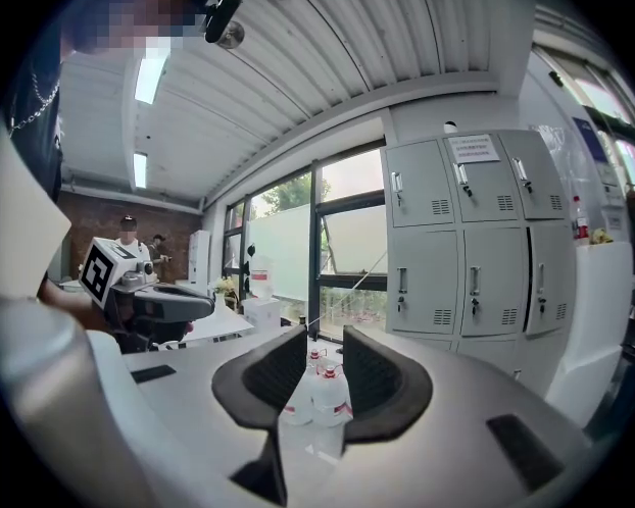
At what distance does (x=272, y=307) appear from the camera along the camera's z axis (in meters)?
1.557

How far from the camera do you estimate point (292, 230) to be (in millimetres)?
2009

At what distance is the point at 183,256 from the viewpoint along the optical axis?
10.274ft

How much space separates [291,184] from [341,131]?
3.419 feet

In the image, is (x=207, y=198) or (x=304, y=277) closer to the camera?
(x=304, y=277)

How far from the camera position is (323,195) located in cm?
180.5

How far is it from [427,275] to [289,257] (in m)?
1.686

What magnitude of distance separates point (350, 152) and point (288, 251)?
1.461 metres

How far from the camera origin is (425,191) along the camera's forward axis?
563 mm

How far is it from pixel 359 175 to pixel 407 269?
1.322m

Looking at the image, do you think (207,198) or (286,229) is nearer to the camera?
(286,229)

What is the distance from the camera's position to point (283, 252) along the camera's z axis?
2.087m

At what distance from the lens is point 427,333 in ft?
1.715

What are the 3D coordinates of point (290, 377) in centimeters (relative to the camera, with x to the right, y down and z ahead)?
(-1.7, 7.8, 8.2)

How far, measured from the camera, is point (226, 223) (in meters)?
3.179

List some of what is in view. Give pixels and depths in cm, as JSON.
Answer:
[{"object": "distant bottles", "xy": [321, 389], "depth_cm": 84.2}]

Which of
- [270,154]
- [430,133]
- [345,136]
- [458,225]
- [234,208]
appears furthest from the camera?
[234,208]

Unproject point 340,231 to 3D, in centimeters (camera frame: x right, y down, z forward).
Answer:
(25.0, -25.1, 165.6)
